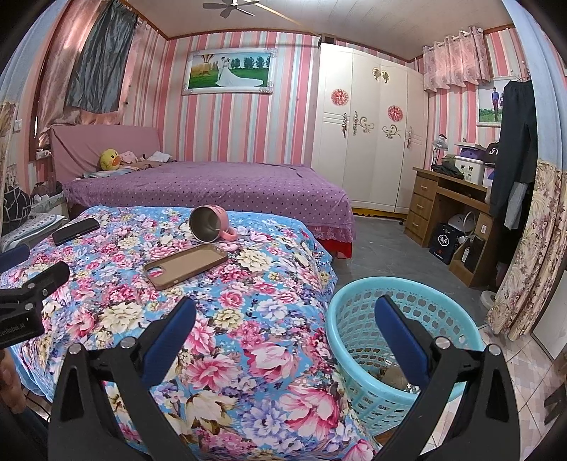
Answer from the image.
In terms of distance to the camera, between the spot at pixel (144, 248) and the spot at pixel (250, 70) the larger belongs to the spot at pixel (250, 70).
For the blue basket @ (361, 312) versus the spot at pixel (185, 303), the deeper object is the blue basket @ (361, 312).
From where the picture was taken, the spot at pixel (462, 172) is about 1.5 m away.
In the real scene, the spot at pixel (420, 138) and the blue basket @ (361, 312) are separated by 2.9 m, point to point.
Along the camera's viewing axis, the spot at pixel (420, 138) is 2.3 m out.
The camera sees the spot at pixel (179, 185) at a depth of 1.1 m.
